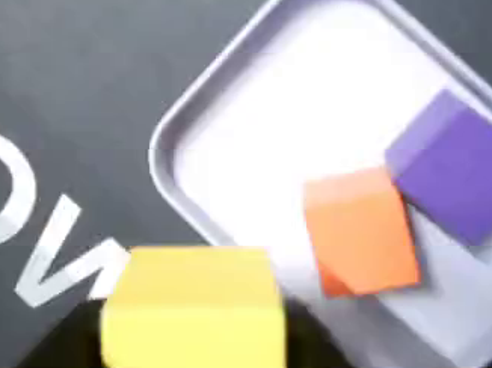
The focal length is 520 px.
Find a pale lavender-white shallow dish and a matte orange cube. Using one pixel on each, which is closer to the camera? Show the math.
Pale lavender-white shallow dish: at (225, 103), depth ≈ 16.5 cm
Matte orange cube: at (361, 230), depth ≈ 13.9 cm
Comparison: 13.9 < 16.5
Answer: matte orange cube
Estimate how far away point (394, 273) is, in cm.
13.9
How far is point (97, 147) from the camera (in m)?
0.177
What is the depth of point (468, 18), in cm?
15.6
